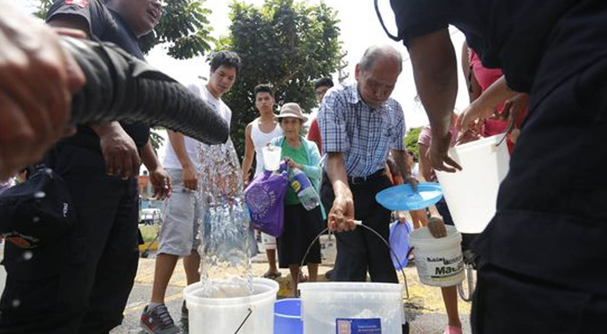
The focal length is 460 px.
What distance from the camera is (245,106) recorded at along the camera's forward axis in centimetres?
1584

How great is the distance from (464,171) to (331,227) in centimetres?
65

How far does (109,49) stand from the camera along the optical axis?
1.78 ft

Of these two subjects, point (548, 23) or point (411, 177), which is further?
point (411, 177)

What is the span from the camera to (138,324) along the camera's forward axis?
3242 millimetres

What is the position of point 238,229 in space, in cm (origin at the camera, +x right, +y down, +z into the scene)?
(-34, 33, 242)

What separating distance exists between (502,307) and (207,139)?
1.88 feet

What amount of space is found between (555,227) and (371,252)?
6.91ft

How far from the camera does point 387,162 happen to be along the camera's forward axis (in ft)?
10.7

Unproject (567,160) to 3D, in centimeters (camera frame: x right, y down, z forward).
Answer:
(36, -1, 64)

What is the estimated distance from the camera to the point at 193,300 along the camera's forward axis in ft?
6.01

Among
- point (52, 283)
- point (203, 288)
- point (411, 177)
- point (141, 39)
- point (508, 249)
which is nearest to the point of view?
point (508, 249)

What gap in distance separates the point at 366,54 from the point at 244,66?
13.3 metres

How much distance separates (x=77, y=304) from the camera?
1635 millimetres

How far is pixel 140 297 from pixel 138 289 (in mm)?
363

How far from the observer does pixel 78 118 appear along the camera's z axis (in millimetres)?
479

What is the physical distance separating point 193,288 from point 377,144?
1354 mm

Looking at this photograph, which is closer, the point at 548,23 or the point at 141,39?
the point at 548,23

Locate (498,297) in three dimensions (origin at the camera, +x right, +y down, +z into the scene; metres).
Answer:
(0.30, 0.20, 0.70)

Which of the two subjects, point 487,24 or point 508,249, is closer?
point 508,249

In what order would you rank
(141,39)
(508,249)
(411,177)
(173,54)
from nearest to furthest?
(508,249), (411,177), (141,39), (173,54)

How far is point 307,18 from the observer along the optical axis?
53.4 feet

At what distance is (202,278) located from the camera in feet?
7.34
